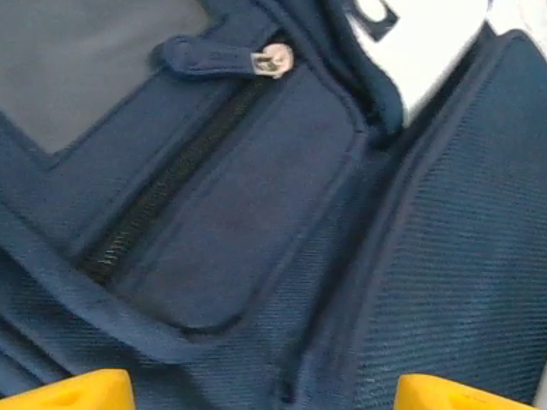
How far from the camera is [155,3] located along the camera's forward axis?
16.3 cm

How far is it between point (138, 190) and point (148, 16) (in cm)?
5.5

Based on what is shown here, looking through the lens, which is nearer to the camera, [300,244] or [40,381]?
[40,381]

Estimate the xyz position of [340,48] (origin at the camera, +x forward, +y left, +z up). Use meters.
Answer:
(0.200, -0.024, 0.056)

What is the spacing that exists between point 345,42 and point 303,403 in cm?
12.3

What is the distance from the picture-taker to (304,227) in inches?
6.51

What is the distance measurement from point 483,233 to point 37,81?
0.528 feet

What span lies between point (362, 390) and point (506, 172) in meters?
0.125

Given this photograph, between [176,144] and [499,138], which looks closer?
[176,144]

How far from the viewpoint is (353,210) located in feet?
0.598

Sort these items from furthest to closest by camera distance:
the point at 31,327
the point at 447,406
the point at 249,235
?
the point at 249,235
the point at 31,327
the point at 447,406

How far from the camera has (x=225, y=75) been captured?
0.168 metres

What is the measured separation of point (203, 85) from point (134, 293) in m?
0.068

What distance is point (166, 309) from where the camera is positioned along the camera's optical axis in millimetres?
133

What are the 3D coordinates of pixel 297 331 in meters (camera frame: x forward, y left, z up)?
(0.160, -0.007, -0.037)

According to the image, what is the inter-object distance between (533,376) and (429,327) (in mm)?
69

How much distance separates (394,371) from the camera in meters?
0.159

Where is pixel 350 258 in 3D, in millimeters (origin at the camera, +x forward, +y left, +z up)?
(170, -24, -17)

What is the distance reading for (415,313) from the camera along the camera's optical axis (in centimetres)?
17.3

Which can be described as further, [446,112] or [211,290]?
[446,112]

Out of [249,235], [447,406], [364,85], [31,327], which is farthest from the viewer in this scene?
[364,85]

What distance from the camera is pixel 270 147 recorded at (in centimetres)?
16.9

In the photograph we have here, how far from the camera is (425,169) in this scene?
19.0cm
